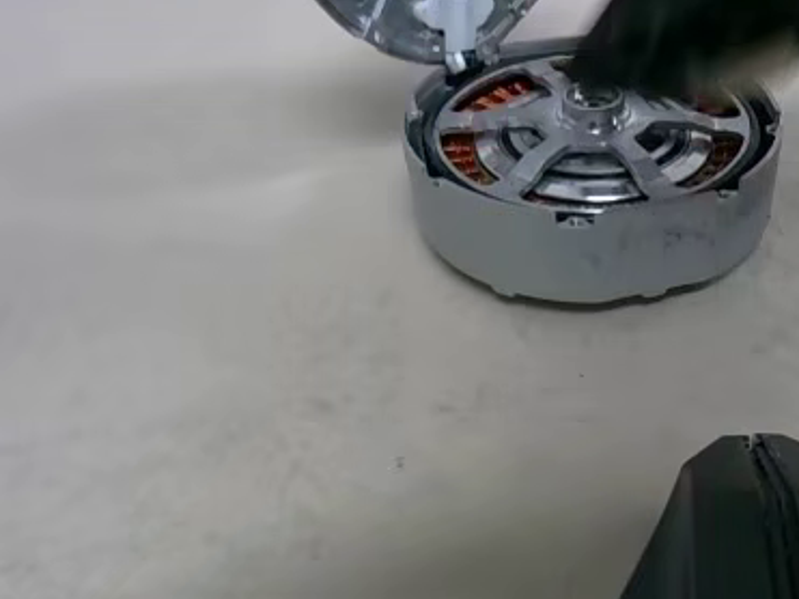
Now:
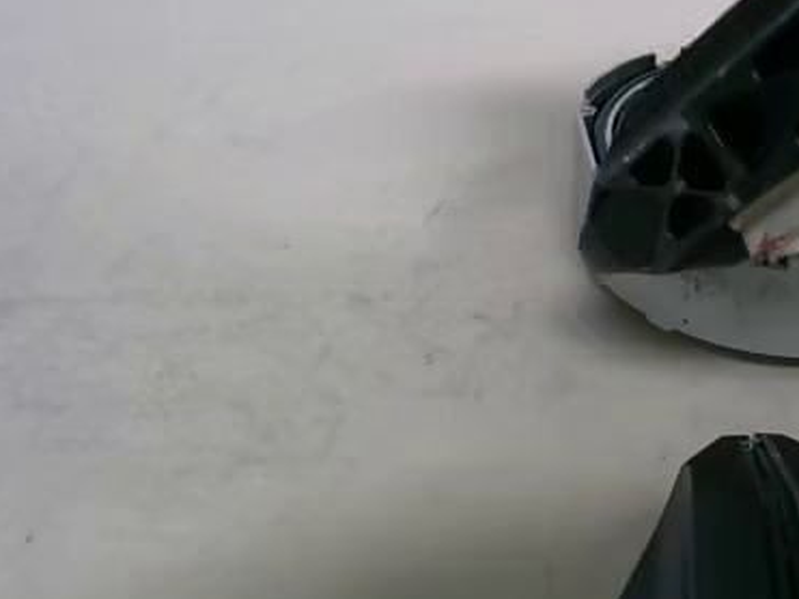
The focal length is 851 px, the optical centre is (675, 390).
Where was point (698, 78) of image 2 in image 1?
moved
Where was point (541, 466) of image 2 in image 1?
[479, 483]
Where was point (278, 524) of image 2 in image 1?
[241, 567]
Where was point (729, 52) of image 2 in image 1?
moved
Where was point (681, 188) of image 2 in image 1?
moved
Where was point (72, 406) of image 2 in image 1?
[35, 482]
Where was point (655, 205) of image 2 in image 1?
moved
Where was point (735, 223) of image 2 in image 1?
moved
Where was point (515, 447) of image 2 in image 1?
[454, 468]
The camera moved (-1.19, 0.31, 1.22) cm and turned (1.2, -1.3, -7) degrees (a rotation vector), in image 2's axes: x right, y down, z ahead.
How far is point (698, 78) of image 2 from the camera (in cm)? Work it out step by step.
In image 1: it moved, so can't triangulate
Depth ≈ 12.3 cm
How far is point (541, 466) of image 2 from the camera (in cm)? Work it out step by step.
In image 1: (479, 483)
Lens distortion: small
With the camera's turn undone = (479, 483) rotated by (-1.2, 1.3, 7) degrees = (488, 477)
Parallax in x = 488 - 541 = -53 px
Pixels from centre = 488 - 675 = -187 px
Depth = (focal length · move right - pixels from centre · move ahead) / parallax = (851 · (-1.19) - (-187) · 1.22) / (-53) = (-1012.69 - (-228.14)) / (-53) = -784.55 / (-53) = 14.8 cm
